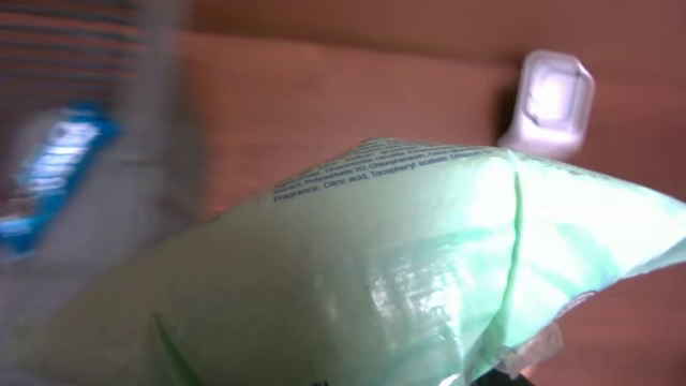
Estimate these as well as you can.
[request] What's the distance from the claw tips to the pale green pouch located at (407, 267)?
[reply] ~0.028 meters.
